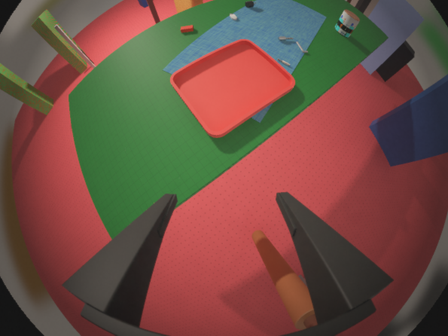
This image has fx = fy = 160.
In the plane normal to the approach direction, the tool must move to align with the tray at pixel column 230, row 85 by 0.5 inches to the right and 3.7 inches up.
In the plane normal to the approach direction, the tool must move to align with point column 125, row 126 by 9.5 inches to the left and 0.6 inches up.
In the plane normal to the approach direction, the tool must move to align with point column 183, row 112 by 3.6 inches to the left and 1.4 inches up.
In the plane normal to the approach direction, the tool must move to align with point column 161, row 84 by 6.2 inches to the left and 4.2 inches up.
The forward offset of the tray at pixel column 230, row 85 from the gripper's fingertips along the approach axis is 11.1 inches.
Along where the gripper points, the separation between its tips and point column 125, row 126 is 9.7 inches.
